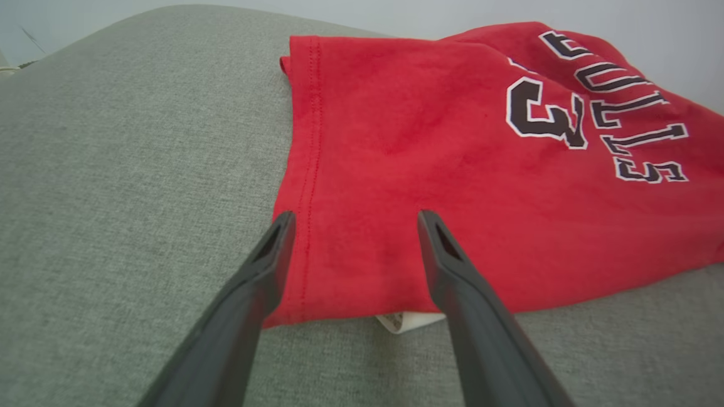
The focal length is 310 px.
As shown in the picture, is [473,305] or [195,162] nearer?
[473,305]

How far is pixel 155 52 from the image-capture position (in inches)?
9.05

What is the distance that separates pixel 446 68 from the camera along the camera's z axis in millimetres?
182

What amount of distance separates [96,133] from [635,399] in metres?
0.28

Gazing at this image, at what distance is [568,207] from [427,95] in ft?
0.33

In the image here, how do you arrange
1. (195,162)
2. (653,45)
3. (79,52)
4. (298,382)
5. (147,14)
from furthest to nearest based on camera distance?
1. (653,45)
2. (147,14)
3. (79,52)
4. (195,162)
5. (298,382)

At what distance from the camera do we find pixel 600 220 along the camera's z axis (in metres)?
0.17

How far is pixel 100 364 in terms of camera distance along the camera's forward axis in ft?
0.34

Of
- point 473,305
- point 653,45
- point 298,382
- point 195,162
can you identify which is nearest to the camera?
point 473,305

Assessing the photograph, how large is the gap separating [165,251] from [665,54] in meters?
0.76

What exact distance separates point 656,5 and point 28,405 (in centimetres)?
77.1

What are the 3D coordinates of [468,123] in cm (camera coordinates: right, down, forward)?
(6.2, -4.7, 18.2)

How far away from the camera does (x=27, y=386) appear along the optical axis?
0.09 metres

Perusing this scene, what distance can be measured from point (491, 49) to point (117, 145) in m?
0.23

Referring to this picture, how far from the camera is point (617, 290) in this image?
0.480 feet

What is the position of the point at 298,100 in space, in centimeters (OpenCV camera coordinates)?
(-3.7, -6.0, 17.4)

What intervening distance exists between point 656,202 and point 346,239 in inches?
7.63

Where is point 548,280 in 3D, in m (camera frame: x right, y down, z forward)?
(0.082, 0.034, 0.138)

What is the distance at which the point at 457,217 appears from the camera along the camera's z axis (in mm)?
155

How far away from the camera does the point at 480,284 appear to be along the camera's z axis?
7.5cm

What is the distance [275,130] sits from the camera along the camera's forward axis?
178mm

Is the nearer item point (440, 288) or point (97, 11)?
point (440, 288)
